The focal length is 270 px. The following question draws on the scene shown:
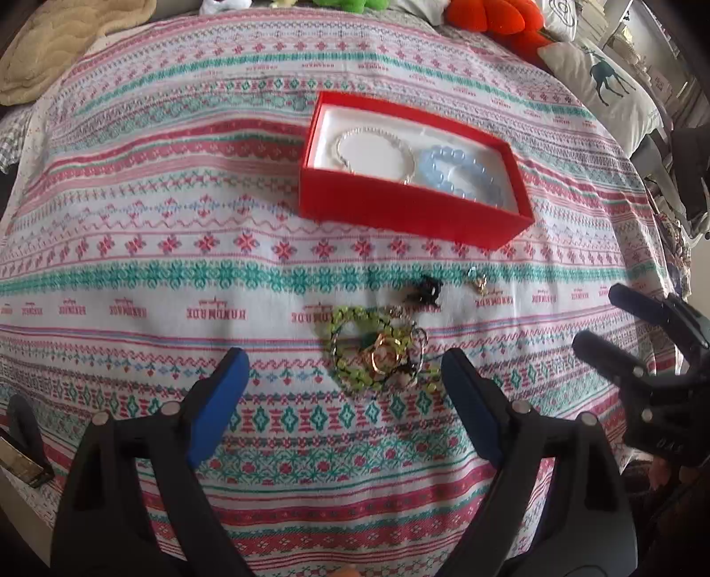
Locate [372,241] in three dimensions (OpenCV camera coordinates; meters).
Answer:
(0.022, -0.029, 0.205)

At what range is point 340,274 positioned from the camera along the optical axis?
0.19 metres

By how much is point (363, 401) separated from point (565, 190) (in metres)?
0.38

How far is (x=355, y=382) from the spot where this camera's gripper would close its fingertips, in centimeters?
4.8

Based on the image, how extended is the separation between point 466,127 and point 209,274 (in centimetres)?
23.9

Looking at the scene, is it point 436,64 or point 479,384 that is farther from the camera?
point 436,64

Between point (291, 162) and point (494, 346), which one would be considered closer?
point (494, 346)

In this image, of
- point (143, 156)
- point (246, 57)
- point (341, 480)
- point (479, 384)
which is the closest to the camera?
point (479, 384)

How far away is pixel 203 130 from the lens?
0.21 meters

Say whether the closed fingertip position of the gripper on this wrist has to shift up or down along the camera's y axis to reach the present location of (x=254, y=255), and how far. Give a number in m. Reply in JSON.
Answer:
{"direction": "up", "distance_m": 0.051}

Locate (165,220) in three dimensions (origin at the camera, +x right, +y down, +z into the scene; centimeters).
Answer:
(-13.0, -4.3, 16.6)

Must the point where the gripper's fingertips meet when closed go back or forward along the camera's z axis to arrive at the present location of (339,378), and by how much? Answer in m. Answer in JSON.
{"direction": "forward", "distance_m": 0.035}

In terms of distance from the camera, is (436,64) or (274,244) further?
(436,64)

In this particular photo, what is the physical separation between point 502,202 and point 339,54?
285 millimetres

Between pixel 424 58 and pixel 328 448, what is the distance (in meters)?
0.48

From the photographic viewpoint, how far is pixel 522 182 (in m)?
0.19

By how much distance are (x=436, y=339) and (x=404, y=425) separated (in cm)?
6.5

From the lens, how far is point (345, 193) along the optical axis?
0.565ft

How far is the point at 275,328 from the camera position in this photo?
16.8 centimetres

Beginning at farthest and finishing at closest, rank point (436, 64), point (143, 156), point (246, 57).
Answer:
1. point (436, 64)
2. point (246, 57)
3. point (143, 156)

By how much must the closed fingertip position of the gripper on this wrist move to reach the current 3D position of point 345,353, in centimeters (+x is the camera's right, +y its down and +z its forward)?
(0.2, 1.3, 4.3)

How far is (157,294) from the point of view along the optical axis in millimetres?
150

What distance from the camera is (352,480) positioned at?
0.441ft

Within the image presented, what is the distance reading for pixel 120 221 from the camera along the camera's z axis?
15.4 centimetres

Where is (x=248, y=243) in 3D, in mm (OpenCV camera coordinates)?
(-64, -25, 176)

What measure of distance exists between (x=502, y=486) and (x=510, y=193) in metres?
0.23

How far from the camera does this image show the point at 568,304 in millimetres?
216
